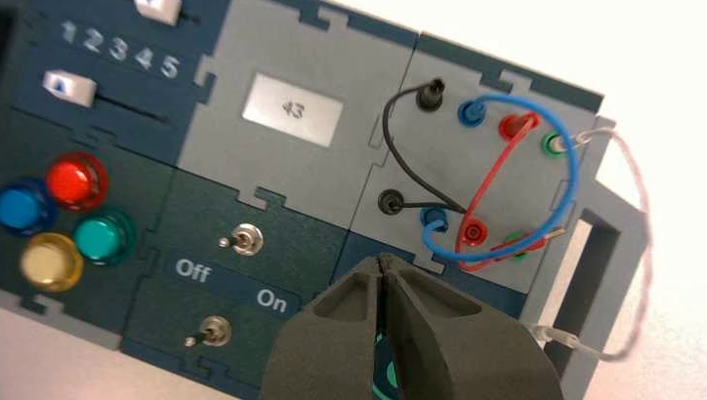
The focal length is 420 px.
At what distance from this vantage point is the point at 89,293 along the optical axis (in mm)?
227

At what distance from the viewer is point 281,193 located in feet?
0.715

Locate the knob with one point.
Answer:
(385,379)

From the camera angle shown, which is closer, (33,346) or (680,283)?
(680,283)

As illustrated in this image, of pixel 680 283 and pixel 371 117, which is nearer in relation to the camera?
pixel 371 117

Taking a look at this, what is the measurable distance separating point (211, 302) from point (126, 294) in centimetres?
4.8

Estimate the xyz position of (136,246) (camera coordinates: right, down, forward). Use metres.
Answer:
(-0.117, 0.025, 0.224)

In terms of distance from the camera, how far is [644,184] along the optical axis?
281 millimetres

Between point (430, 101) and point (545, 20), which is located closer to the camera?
point (430, 101)

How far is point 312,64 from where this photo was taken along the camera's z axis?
21.4 cm

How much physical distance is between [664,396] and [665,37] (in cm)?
24.9

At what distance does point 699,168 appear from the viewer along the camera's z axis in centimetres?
27.6

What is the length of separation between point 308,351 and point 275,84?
0.169m

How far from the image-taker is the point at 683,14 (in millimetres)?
257

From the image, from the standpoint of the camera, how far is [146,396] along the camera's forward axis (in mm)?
321

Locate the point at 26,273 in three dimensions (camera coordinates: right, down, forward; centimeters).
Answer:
(-17.4, 3.9, 22.0)

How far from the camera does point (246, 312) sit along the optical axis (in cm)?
22.2

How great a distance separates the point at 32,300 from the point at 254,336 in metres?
0.127
